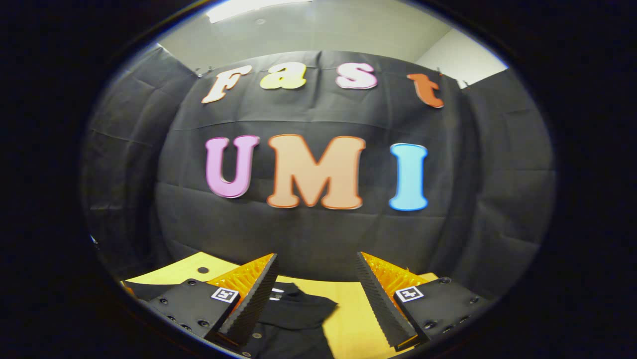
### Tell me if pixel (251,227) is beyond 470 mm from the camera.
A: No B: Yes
B

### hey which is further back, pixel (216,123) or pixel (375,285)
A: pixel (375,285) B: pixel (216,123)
B

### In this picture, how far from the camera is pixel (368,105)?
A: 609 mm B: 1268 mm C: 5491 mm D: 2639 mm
A

